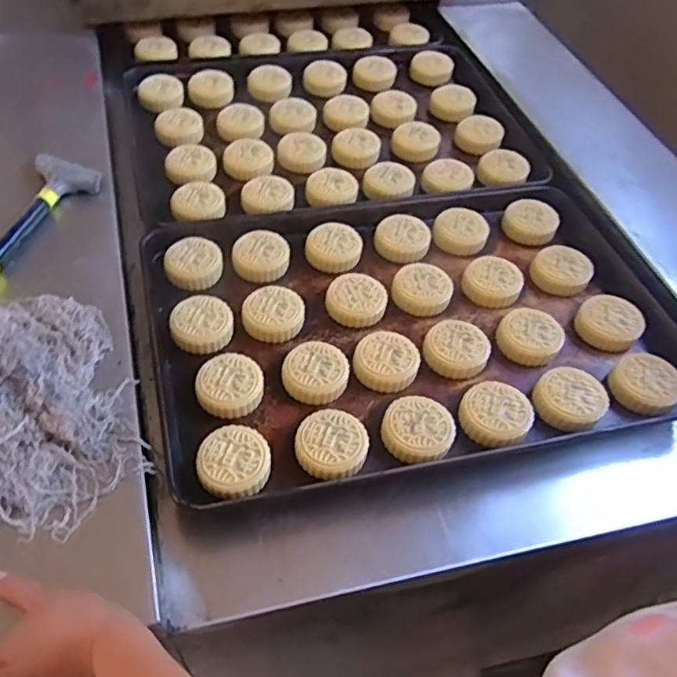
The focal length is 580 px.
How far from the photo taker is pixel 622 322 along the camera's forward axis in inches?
28.35

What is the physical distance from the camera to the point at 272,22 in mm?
1127

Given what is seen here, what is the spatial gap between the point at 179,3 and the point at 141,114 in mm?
259

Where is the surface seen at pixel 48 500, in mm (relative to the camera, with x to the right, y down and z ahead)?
(-257, 143, 480)

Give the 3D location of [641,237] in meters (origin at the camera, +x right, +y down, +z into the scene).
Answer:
(0.391, -0.127, 0.808)

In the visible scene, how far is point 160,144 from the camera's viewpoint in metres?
0.888

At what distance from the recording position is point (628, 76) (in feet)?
5.962

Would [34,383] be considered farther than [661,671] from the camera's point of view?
Yes

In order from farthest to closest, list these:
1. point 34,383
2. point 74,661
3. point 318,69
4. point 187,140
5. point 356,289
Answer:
point 318,69, point 187,140, point 356,289, point 34,383, point 74,661

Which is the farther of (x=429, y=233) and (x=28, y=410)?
(x=429, y=233)

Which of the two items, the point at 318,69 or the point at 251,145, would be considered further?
the point at 318,69

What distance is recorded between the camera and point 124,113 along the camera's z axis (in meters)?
0.884

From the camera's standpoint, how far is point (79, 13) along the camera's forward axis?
100.6 cm

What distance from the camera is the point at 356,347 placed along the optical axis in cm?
65.8

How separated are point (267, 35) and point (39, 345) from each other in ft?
2.570

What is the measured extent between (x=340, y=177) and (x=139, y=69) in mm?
390

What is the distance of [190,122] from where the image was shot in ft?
2.904

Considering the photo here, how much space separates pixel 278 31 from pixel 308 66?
17.7cm

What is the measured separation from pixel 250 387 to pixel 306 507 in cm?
13.7

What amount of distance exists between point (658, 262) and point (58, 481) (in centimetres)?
74.3

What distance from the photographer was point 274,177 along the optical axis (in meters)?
0.831

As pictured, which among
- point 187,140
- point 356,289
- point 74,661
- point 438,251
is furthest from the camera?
point 187,140

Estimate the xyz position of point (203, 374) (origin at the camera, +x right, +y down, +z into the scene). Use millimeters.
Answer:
(-143, 39, 598)
